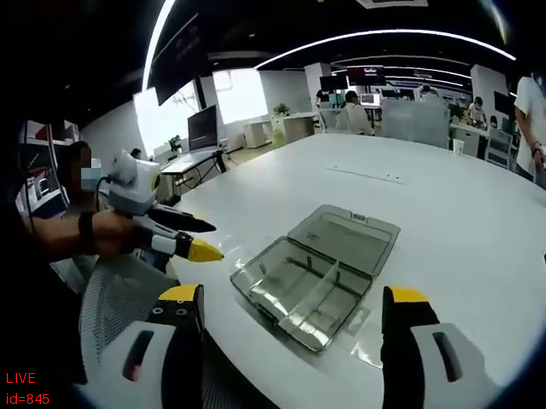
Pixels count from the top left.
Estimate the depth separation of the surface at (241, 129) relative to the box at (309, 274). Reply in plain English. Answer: Seen from the camera, the surface at (241, 129) lies further off than the box at (309, 274) by about 427.1 centimetres.
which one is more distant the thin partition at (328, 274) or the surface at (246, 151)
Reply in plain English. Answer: Of the thin partition at (328, 274) and the surface at (246, 151), the one with the larger depth is the surface at (246, 151).
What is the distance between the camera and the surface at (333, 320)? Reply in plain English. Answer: From the lens, the surface at (333, 320) is about 19.9 centimetres away.
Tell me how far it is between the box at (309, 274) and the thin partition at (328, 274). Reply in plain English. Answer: Measured point to point, the box at (309, 274) and the thin partition at (328, 274) are 6.7 centimetres apart.
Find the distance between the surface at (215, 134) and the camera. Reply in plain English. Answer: The distance from the camera to the surface at (215, 134) is 79.9 centimetres.
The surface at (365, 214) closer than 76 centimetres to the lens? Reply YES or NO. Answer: YES
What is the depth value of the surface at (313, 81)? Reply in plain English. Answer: In camera coordinates, the surface at (313, 81) has a depth of 487.9 centimetres.
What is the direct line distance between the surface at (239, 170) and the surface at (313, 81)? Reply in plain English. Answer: A straight line from the surface at (239, 170) to the surface at (313, 81) would be 584.6 centimetres long.
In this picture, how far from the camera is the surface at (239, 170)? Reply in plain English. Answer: The camera sees the surface at (239, 170) at a depth of 81.3 centimetres.
